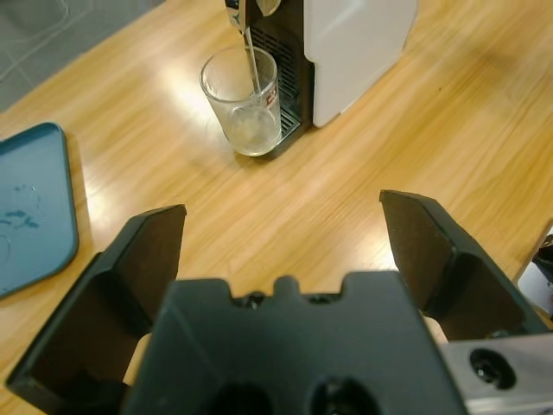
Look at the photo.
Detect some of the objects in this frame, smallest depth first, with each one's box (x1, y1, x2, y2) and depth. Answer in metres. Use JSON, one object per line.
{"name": "white coffee machine", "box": [226, 0, 417, 137], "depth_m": 0.244}
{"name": "black and white object", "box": [518, 227, 553, 317], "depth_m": 0.247}
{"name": "clear glass cup", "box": [200, 47, 282, 156], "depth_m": 0.253}
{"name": "blue tray", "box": [0, 123, 78, 297], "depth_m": 0.314}

